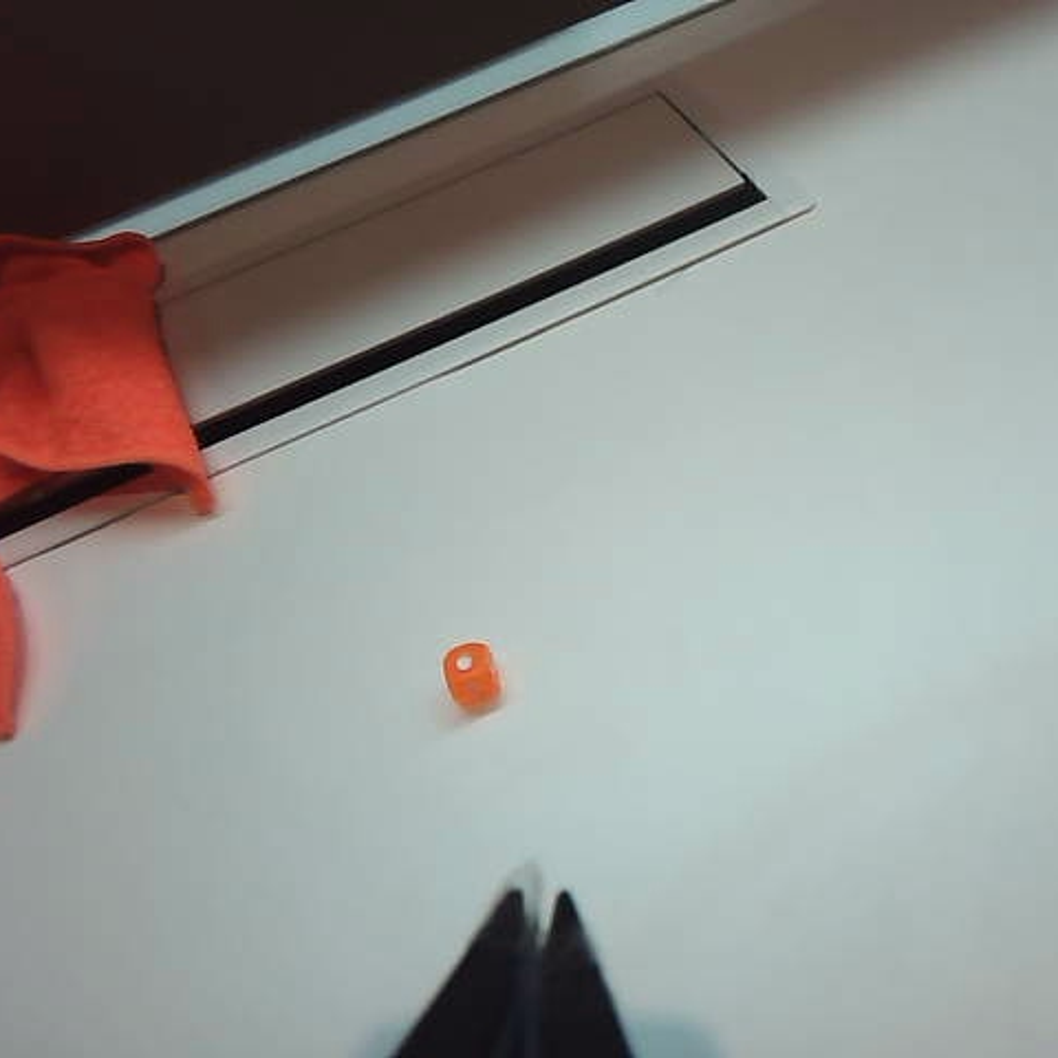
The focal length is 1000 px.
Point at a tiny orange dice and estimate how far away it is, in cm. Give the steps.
Pixel: (472, 677)
Endpoints: (461, 644), (484, 711)
Span in the image = √((484 − 461)² + (711 − 644)²) = 71 px
Real span ≈ 1.9 cm
Distance = focal length × real span ÷ span in the image = 1000 × 1.9 ÷ 71 = 26.8 cm
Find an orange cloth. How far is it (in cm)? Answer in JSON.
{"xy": [36, 364], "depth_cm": 33.9}
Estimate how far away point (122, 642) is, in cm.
29.4
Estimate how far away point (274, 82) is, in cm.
39.0
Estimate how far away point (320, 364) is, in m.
0.35
